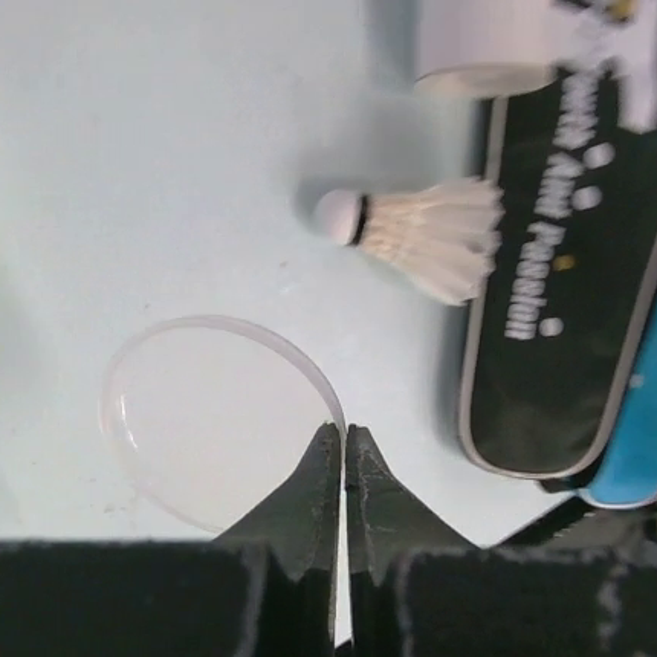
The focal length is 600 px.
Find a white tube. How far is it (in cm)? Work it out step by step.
Location: (485, 49)
Opposite edges: (417, 48), (555, 48)
Apparent size = 555 - 417 = 138 px
Actual size ≈ 6.5 cm
Depth = focal length × actual size / apparent size = 600 × 6.5 / 138 = 28.3 cm
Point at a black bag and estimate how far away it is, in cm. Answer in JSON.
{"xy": [593, 156], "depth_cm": 34.6}
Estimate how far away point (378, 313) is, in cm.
33.2
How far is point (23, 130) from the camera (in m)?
0.237
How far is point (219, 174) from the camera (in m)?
0.277
